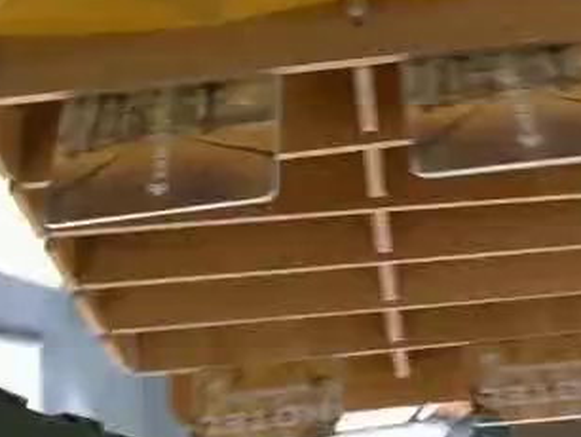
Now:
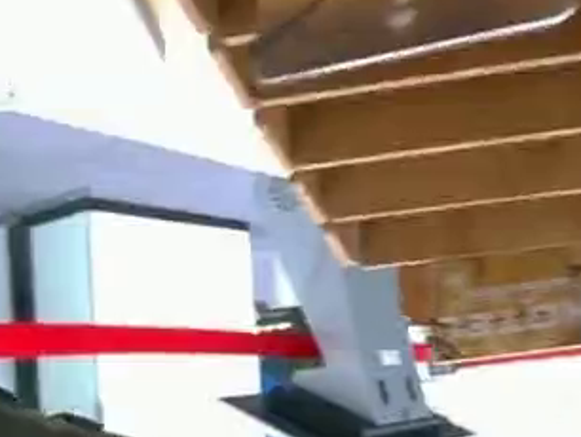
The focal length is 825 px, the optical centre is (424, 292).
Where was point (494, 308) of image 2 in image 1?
[247, 410]
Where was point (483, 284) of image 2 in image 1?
[238, 389]
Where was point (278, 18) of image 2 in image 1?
[66, 177]
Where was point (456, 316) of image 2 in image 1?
[214, 416]
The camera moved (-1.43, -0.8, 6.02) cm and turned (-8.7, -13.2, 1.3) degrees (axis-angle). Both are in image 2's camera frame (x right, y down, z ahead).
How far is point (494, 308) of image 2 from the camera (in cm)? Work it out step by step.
In image 1: (247, 410)
Lens distortion: small
Without the rotation = (247, 410) rotated by (8.7, 13.2, -1.3) degrees = (442, 284)
Shift in x = 442 - 494 = -52 px
Pixels from centre = 442 - 424 = 18 px
Depth = (focal length × move right - pixels from centre × move ahead) / shift = (825 × (-1.43) - 18 × 6.02) / (-52) = (-1179.75 - 108.36) / (-52) = -1288.11 / (-52) = 24.8 cm
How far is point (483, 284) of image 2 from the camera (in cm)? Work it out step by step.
In image 1: (238, 389)
Lens distortion: small
Without the rotation = (238, 389) rotated by (8.7, 13.2, -1.3) degrees = (433, 264)
Shift in x = 433 - 483 = -50 px
Pixels from centre = 433 - 424 = 9 px
Depth = (focal length × move right - pixels from centre × move ahead) / shift = (825 × (-1.43) - 9 × 6.02) / (-50) = (-1179.75 - 54.18) / (-50) = -1233.93 / (-50) = 24.7 cm
